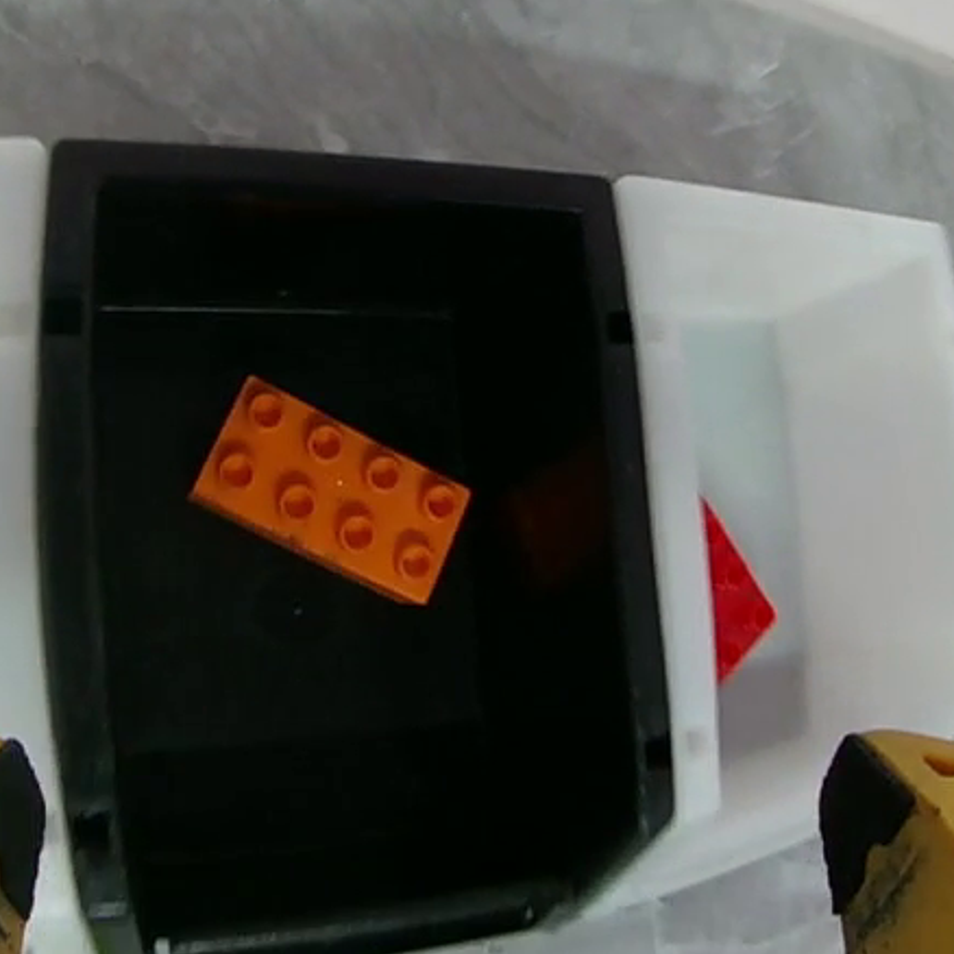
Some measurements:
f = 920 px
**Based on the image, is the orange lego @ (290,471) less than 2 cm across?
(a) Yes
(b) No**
(b)

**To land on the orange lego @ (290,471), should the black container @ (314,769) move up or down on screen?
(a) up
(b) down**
(a)

